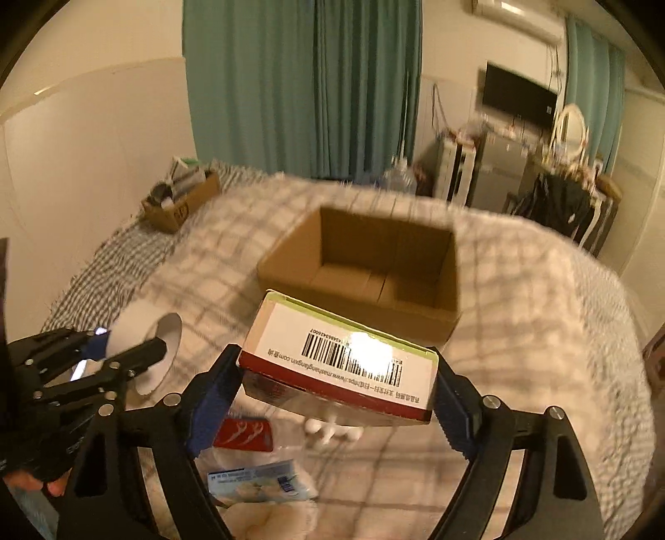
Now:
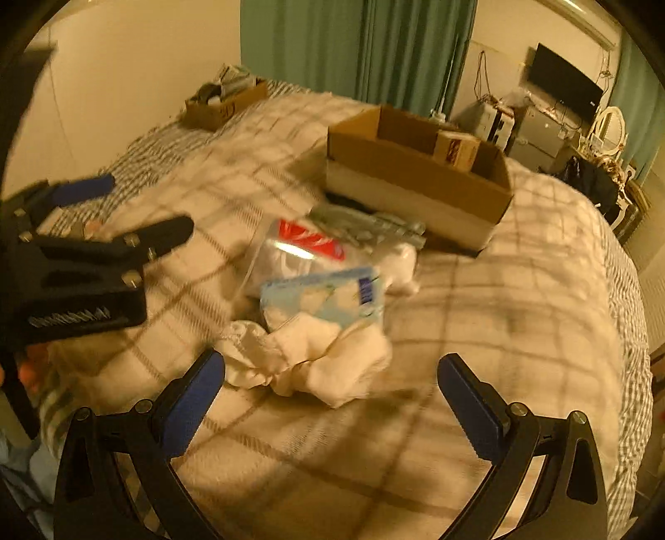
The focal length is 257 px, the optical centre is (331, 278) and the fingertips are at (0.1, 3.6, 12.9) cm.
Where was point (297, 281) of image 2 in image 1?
[233, 475]
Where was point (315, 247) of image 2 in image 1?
[245, 445]
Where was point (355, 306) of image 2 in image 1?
[282, 493]
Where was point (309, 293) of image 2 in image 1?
[243, 489]
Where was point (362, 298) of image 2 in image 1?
[285, 490]
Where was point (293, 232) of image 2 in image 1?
[225, 437]
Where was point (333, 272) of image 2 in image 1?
[262, 466]
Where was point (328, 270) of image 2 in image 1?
[258, 463]
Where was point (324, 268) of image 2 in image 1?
[256, 461]
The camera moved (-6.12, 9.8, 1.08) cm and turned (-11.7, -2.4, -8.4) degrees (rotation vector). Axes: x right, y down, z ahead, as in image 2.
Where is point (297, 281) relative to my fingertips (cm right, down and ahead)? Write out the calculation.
Same point in image 1: (233, 475)
Lens distortion: too large to triangulate
Estimated depth ≈ 15.1 cm
Right of the camera = (x - centre x) · depth / focal length = (297 - 331) · 15.1 / 257 = -2.0 cm
Down from the camera = (y - centre y) · depth / focal length = (281 - 278) · 15.1 / 257 = 0.2 cm
From the fingertips = (right, down, depth) - fingertips = (-2.0, 0.2, 15.1) - (0.1, 3.6, 12.9) = (-2.1, -3.4, 2.2) cm
If I closed now, would that point be between the fingertips? no
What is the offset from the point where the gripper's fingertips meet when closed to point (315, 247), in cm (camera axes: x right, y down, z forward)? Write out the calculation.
Same point in image 1: (245, 445)
Lens distortion: too large to triangulate
Estimated depth ≈ 16.8 cm
Right of the camera = (x - centre x) · depth / focal length = (315 - 331) · 16.8 / 257 = -1.0 cm
Down from the camera = (y - centre y) · depth / focal length = (247 - 278) · 16.8 / 257 = -2.0 cm
From the fingertips = (right, down, depth) - fingertips = (-1.0, -2.0, 16.8) - (0.1, 3.6, 12.9) = (-1.1, -5.6, 3.9) cm
If I closed now, would that point be between the fingertips? no
